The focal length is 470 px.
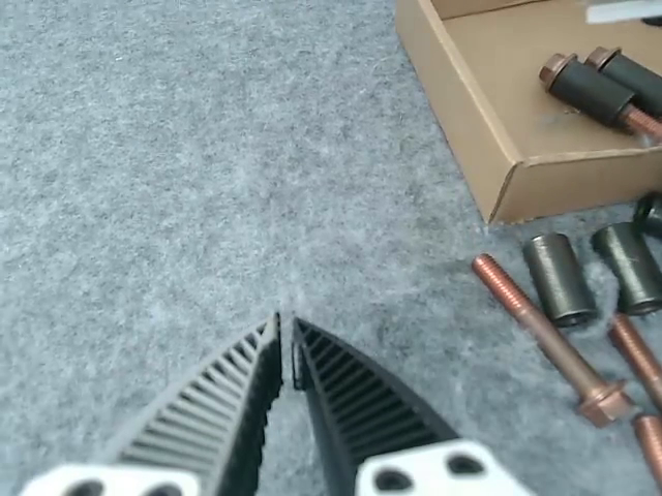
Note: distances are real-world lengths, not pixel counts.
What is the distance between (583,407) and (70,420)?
0.181m

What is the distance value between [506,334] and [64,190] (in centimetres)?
21.0

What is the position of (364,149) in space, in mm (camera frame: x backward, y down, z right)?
(-226, -47, 17)

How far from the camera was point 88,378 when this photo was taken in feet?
0.588

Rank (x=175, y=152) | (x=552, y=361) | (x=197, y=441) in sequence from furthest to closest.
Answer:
1. (x=175, y=152)
2. (x=552, y=361)
3. (x=197, y=441)

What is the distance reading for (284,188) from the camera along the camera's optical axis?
8.41 inches

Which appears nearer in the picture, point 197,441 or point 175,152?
point 197,441

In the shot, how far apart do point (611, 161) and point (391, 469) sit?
15.5 cm

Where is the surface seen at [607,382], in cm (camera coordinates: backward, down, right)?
(-15.9, 4.7, 9.4)

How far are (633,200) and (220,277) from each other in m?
0.178

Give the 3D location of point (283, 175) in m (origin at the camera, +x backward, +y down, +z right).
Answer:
(-0.218, -0.033, -0.022)

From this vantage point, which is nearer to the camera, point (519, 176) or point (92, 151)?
point (519, 176)

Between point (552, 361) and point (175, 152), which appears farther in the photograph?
point (175, 152)

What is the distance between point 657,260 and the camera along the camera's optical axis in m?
0.184

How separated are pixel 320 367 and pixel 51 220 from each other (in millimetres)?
173

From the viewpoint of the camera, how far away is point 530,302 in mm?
175

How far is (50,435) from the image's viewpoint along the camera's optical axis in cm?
17.0

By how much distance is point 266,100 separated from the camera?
247 mm

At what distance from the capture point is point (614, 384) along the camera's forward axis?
0.157 m

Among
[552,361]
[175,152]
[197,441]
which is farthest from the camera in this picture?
[175,152]

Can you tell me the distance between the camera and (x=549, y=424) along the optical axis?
15.8 cm

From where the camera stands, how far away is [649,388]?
15.9cm
